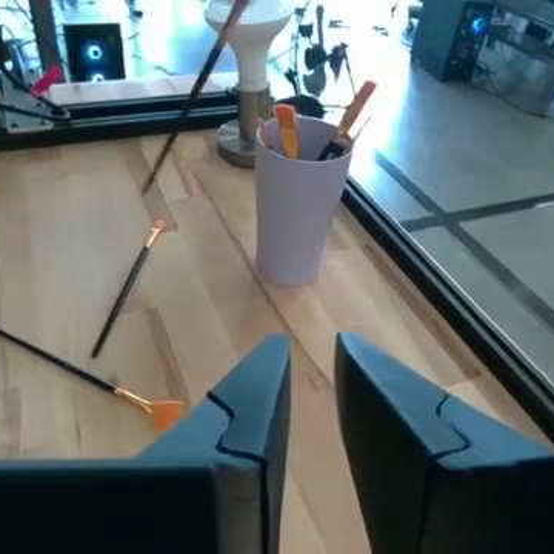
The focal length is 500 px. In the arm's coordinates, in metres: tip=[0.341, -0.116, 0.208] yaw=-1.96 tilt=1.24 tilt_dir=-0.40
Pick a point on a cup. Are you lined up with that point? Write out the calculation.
Cup: at (299, 208)
Going straight down, the gripper lands: below the image
Error right in the image ≈ 0.014 m
Error up in the image ≈ 0.260 m
Image right, in the arm's axes = (cos(yaw), sin(yaw)) = (cos(-1.96), sin(-1.96)) = (-0.379, -0.925)
Image up, in the arm's axes = (-sin(yaw), cos(yaw)) = (0.925, -0.379)
Move = error right × image right + error up × image up = 0.014 × (-0.379, -0.925) + 0.260 × (0.925, -0.379) = (0.235, -0.111) m
Target = tip + move = (0.341, -0.116) + (0.235, -0.111) = (0.576, -0.227) m
Length of the move = √(0.235² + (-0.111)²) = 0.260 m
Lined up (within 0.02 m)? 0.260 ≥ 0.02, so no
